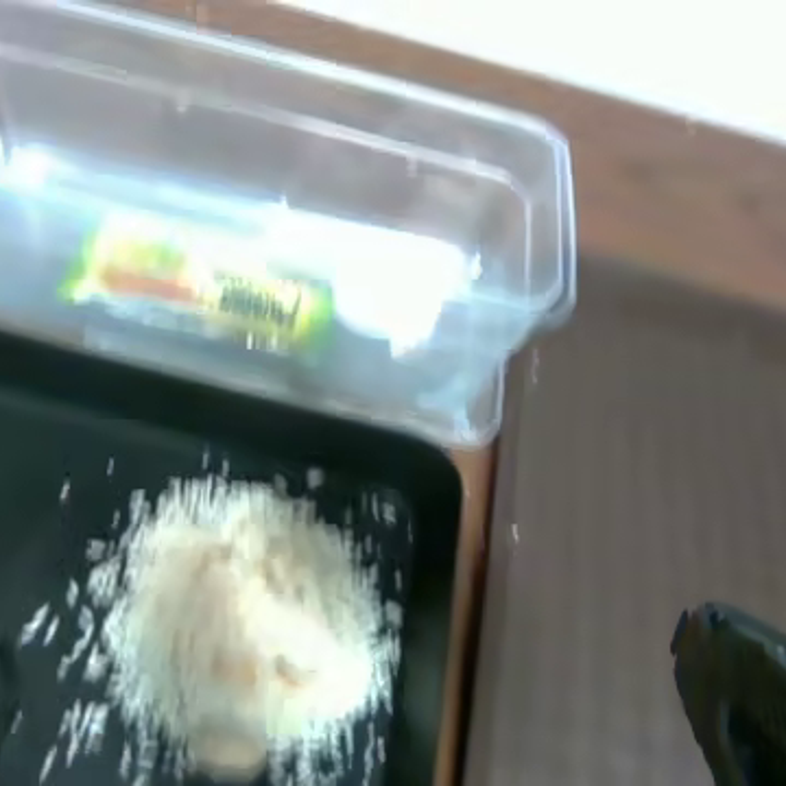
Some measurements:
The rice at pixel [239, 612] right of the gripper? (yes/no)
No

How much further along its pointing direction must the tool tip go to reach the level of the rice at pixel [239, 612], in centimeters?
Around 15.0 centimeters

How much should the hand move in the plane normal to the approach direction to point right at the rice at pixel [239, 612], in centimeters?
Left: 4.1 centimeters; down: 13.5 centimeters

